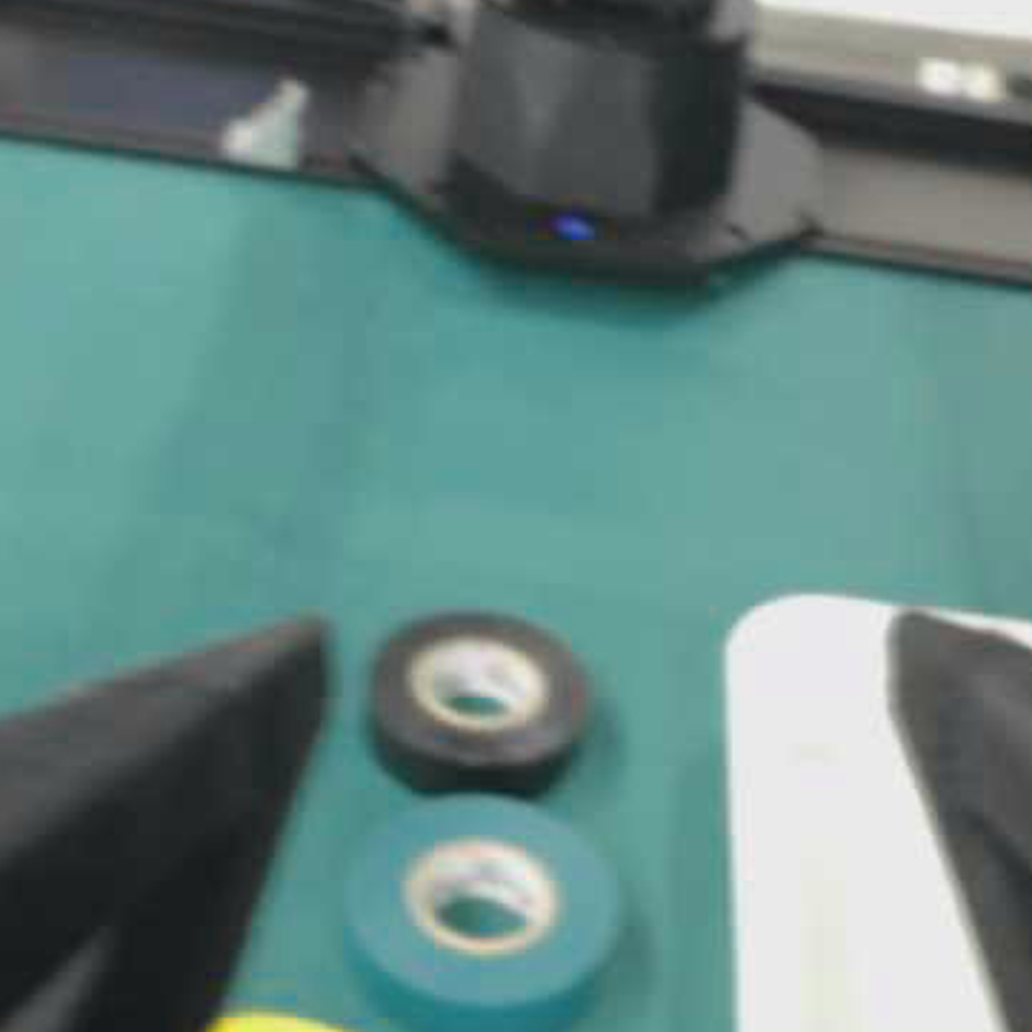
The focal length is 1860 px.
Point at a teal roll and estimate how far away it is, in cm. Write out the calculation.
Location: (481, 904)
Edge pixels: (350, 878), (605, 963)
Apparent size = sqrt((605 - 350)**2 + (963 - 878)**2) = 269 px
Real size ~ 6.8 cm
Depth = focal length * real size / apparent size = 1860 * 6.8 / 269 = 47.0 cm
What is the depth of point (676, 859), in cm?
51.6
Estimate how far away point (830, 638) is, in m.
0.544
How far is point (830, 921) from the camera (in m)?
0.504
